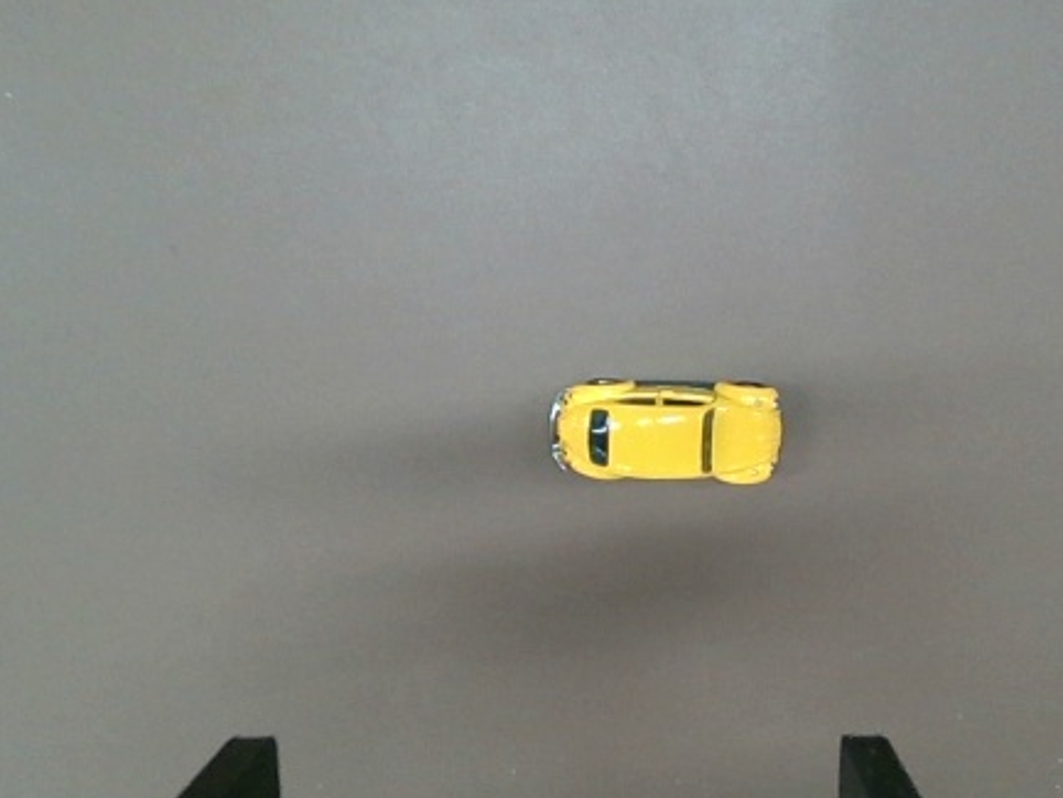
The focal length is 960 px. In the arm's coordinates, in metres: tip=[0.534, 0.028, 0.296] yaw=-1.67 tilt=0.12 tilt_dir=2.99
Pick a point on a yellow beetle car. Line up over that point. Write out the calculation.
Yellow beetle car: pixel (617, 428)
Where the gripper would land: (602, 406)
Gap right in the image ≈ 0.006 m
Gap up in the image ≈ -0.009 m
Image right, in the arm's axes = (cos(yaw), sin(yaw)) = (cos(-1.67), sin(-1.67)) = (-0.099, -0.995)
Image up, in the arm's axes = (-sin(yaw), cos(yaw)) = (0.995, -0.099)
Move = gap right · image right + gap up · image up = 0.006 · (-0.099, -0.995) + (-0.009) · (0.995, -0.099) = (-0.010, -0.005) m
Goal = tip + move = (0.534, 0.028) + (-0.010, -0.005) = (0.524, 0.023) m
Length of the move = √((-0.010)² + (-0.005)²) = 0.011 m
Already lined up (within 0.02 m)? 0.011 < 0.02, so yes
